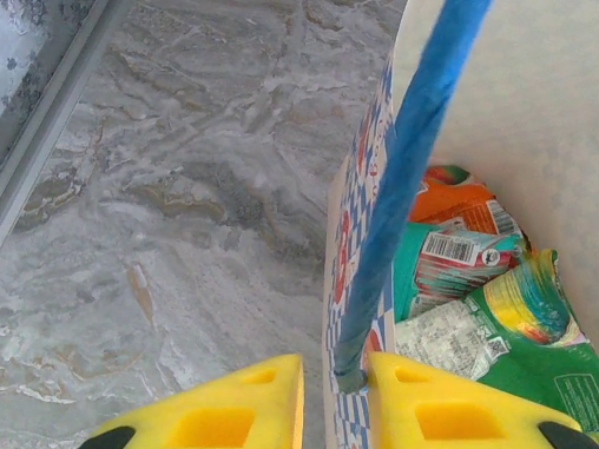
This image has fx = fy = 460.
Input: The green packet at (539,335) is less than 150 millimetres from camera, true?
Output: No
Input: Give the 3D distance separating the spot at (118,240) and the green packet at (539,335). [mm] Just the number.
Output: 321
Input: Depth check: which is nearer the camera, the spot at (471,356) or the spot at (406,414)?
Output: spot at (406,414)
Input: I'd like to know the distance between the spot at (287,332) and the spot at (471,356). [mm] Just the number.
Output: 166
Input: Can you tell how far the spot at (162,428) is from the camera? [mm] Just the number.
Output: 65
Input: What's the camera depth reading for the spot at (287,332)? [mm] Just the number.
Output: 388
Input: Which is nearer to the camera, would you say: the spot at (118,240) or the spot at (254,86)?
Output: spot at (118,240)
